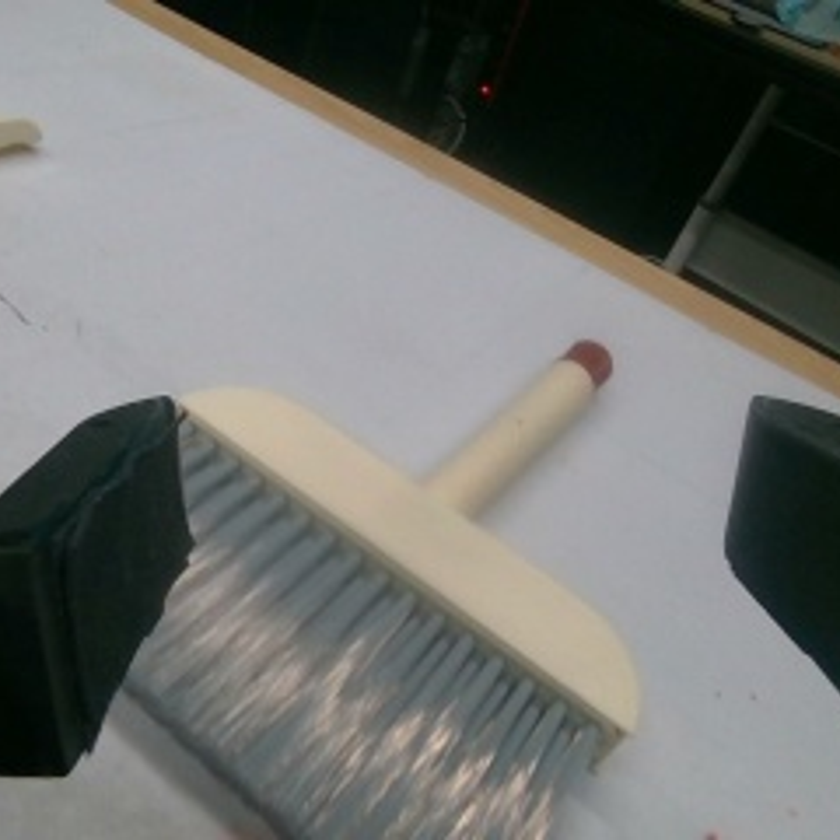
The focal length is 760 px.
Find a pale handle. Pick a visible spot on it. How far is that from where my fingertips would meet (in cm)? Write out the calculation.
Where the fingertips would meet: pixel (457, 478), depth ≈ 11.2 cm
Pale handle: pixel (474, 477), depth ≈ 25.3 cm
Ahead = object depth − fingertip depth = 25.3 − 11.2 = 14.1 cm
Right of the fingertips ≈ 1.7 cm
Down from the fingertips ≈ 1.0 cm
Distance = √(ahead² + right² + down²) = √(14.1² + 1.7² + 1.0²) = 14.2 cm
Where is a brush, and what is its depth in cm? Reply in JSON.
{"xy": [376, 670], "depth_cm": 19.2}
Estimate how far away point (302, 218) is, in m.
0.399
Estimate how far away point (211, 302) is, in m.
0.319
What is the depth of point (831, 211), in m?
1.460
